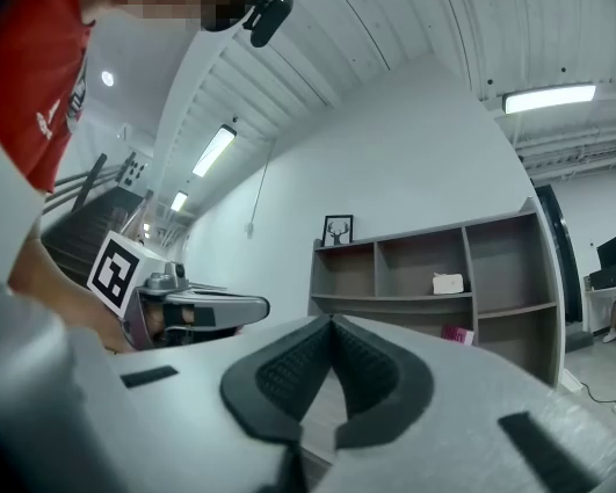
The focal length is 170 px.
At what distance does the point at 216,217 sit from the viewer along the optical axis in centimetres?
266.1

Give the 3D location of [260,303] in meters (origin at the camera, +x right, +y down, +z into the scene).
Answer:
(-0.048, 0.057, 0.174)

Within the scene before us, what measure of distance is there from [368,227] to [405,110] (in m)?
0.823

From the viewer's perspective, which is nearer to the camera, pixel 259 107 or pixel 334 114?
pixel 334 114

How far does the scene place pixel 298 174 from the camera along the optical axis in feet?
4.512

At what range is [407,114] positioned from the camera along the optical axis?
0.788 metres

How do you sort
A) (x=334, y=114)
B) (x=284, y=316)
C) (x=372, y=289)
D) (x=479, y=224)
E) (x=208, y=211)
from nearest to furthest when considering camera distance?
(x=479, y=224) → (x=372, y=289) → (x=284, y=316) → (x=334, y=114) → (x=208, y=211)

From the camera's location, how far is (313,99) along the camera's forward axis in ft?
4.789

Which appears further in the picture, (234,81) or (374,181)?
(234,81)

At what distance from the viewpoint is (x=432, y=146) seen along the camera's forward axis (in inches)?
25.73

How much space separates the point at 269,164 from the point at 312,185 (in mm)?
932

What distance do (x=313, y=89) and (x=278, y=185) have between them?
3.432 feet

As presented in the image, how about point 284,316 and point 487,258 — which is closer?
point 487,258

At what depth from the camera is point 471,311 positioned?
0.377 meters

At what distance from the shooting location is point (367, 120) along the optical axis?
1.014 meters

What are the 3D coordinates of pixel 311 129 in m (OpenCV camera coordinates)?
(0.009, -1.135, 1.491)

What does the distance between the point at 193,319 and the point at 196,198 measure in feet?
14.809

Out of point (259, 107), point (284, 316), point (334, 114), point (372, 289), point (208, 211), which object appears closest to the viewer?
point (372, 289)

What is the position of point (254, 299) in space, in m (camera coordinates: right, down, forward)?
(-0.054, 0.054, 0.174)

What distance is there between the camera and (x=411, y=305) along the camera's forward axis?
57.4cm

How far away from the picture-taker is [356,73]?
112.3 centimetres

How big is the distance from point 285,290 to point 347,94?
1803 mm

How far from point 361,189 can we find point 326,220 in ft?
0.867
